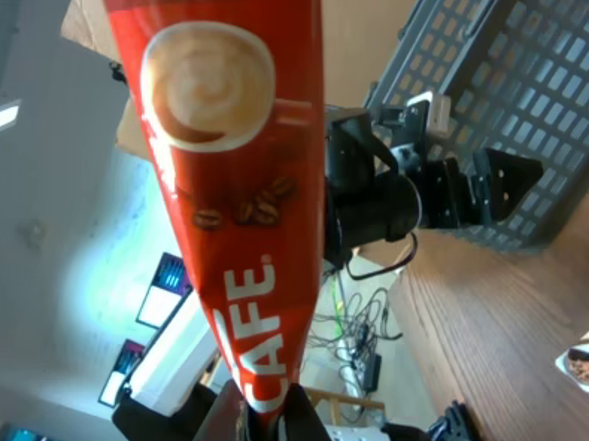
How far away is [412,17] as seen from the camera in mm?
960

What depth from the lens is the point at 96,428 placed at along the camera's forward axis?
470.1cm

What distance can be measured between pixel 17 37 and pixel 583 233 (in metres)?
4.198

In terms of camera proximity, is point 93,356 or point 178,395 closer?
point 178,395

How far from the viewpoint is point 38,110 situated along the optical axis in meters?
3.855

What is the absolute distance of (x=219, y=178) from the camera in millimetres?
68

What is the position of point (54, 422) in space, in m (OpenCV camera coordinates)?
(-2.410, 2.028, 4.678)

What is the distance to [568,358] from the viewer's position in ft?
1.959

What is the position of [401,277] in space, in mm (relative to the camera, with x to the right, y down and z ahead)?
(246, 133, 1127)

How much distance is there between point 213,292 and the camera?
0.077m

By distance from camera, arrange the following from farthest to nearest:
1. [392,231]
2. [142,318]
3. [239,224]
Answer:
[142,318]
[392,231]
[239,224]

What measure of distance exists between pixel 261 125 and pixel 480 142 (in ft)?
2.030

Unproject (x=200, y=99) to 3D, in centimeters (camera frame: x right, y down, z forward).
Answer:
(-1.2, -1.6, 6.4)

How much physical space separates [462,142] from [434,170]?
0.590 ft

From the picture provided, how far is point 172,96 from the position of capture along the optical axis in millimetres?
64

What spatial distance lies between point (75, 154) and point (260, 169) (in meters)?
4.334

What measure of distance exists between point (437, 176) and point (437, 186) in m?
0.010

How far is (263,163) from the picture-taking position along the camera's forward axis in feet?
0.225

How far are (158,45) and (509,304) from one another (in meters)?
0.789

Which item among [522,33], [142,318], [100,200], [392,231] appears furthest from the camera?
[142,318]

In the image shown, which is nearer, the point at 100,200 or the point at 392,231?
the point at 392,231

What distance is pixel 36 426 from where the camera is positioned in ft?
15.334

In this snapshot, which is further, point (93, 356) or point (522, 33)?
point (93, 356)
